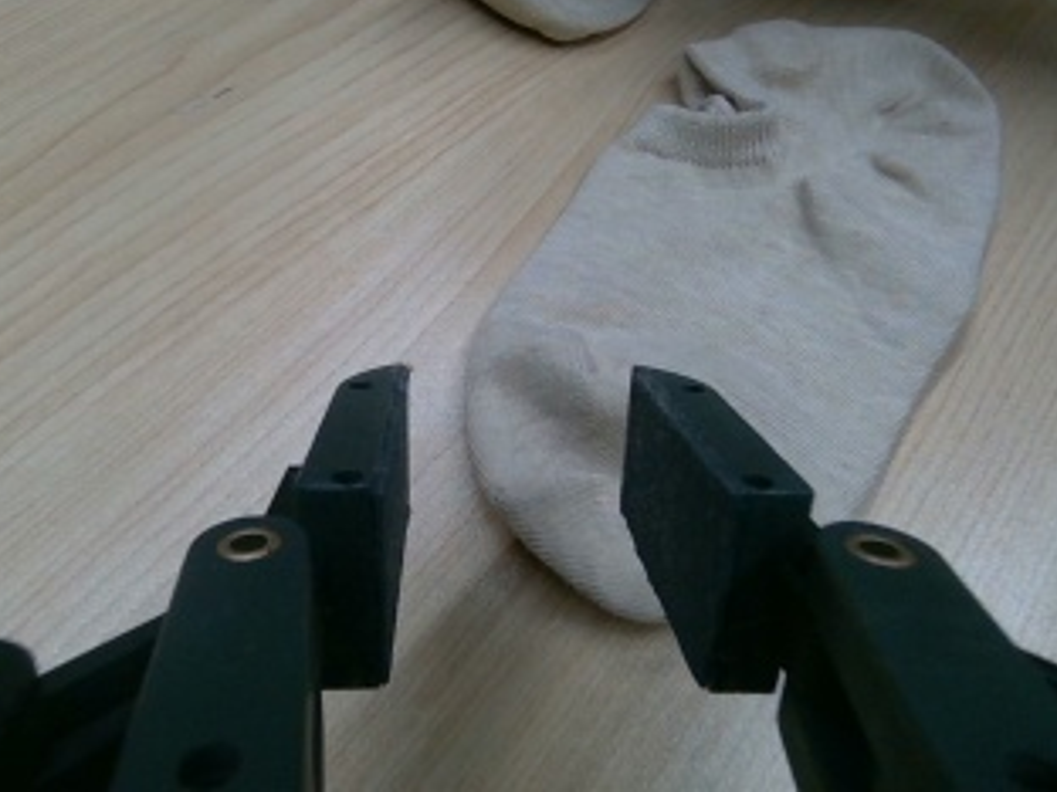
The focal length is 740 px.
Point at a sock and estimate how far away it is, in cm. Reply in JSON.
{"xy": [753, 262], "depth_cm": 16.7}
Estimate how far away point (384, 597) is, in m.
0.077
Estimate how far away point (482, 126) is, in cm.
19.4
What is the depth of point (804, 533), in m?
0.072
